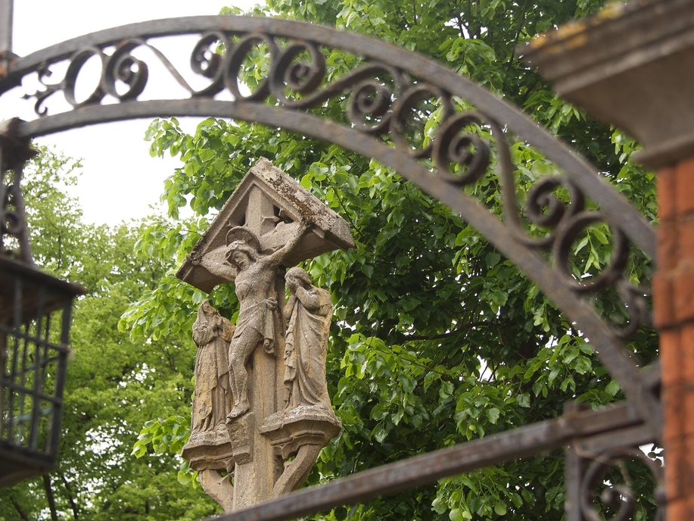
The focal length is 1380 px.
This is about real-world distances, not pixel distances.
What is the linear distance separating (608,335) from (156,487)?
13.1 meters

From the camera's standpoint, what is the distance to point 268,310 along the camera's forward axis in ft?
25.1

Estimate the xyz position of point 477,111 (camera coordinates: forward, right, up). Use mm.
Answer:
(3874, 369, 419)

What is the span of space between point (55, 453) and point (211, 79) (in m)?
1.29

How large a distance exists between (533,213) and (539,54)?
0.45 meters

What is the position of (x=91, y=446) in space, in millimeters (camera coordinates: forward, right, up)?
(16690, -3091, -2251)

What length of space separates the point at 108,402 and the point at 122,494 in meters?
1.35

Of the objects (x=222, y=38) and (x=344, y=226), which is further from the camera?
(x=344, y=226)

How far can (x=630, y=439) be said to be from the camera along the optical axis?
11.2 ft

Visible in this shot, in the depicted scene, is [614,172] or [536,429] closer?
[536,429]

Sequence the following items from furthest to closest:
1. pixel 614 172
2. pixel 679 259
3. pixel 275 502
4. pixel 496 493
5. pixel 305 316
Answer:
1. pixel 614 172
2. pixel 496 493
3. pixel 305 316
4. pixel 275 502
5. pixel 679 259

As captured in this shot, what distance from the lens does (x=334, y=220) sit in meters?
7.59

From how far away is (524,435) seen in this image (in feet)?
11.7

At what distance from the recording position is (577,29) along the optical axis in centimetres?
327

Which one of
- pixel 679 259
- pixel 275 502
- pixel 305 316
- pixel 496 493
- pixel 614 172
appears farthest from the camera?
pixel 614 172

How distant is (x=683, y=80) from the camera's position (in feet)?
10.5

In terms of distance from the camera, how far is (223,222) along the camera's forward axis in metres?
8.02

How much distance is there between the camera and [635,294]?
11.3 feet

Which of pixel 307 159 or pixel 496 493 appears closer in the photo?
pixel 496 493

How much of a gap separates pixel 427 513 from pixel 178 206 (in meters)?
3.68

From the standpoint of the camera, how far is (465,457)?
3615 mm

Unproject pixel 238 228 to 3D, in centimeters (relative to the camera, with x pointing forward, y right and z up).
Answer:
(783, -62, 18)

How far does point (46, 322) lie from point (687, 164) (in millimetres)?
2338
